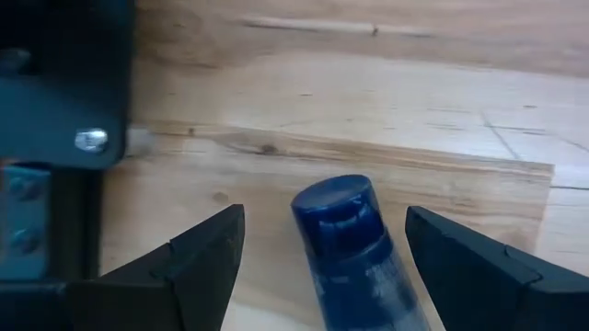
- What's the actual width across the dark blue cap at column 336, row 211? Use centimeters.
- About 2.8 centimeters.
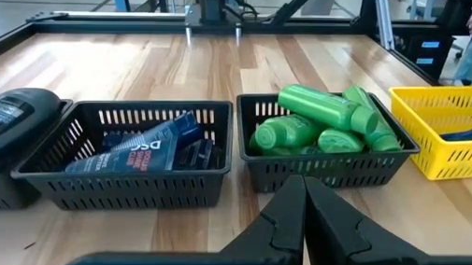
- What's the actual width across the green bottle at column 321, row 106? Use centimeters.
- About 2.8 centimeters.
